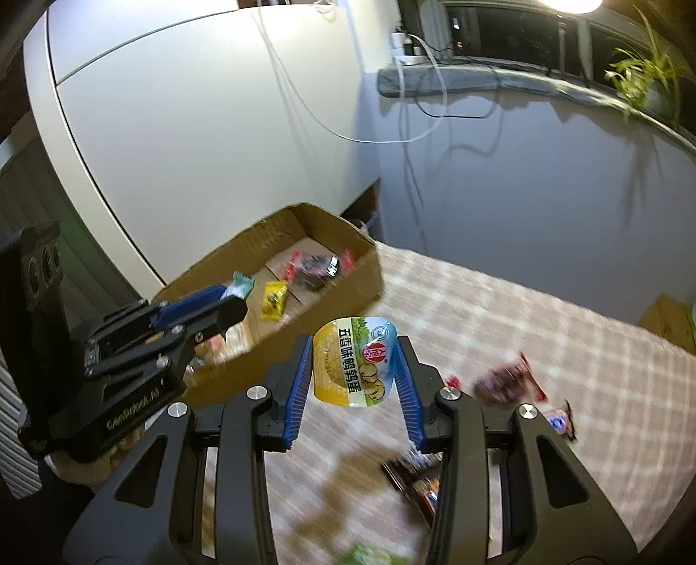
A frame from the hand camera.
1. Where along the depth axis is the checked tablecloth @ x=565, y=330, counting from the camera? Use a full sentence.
The depth of the checked tablecloth @ x=565, y=330 is 20.6 centimeters.
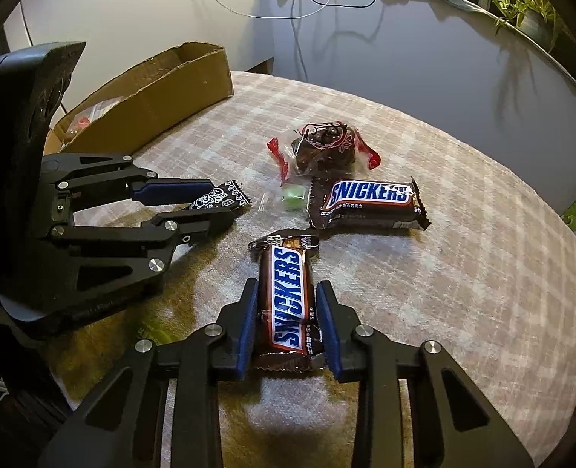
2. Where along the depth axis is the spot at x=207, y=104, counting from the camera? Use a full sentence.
The depth of the spot at x=207, y=104 is 22.8 centimeters.
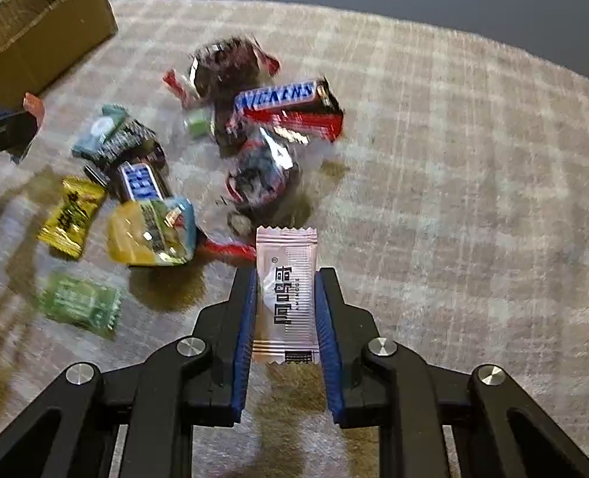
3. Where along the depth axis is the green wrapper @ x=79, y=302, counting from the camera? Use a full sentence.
The depth of the green wrapper @ x=79, y=302 is 16.4 centimeters.
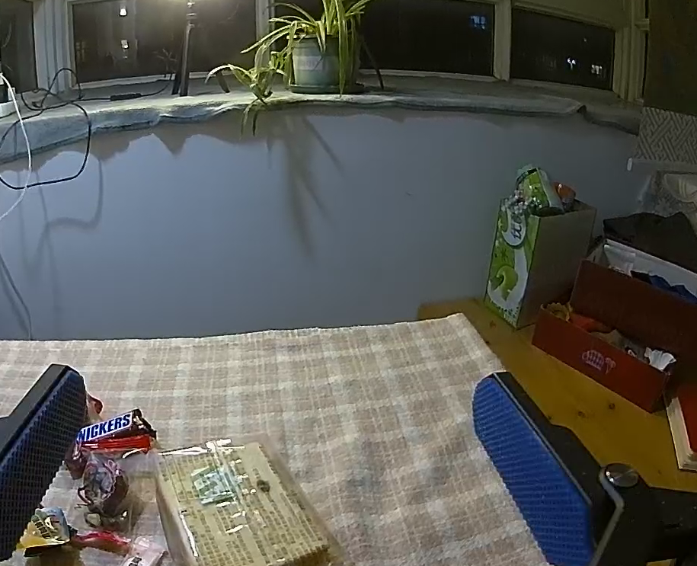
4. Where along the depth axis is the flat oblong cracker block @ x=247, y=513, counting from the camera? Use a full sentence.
The depth of the flat oblong cracker block @ x=247, y=513 is 25.8 centimeters.
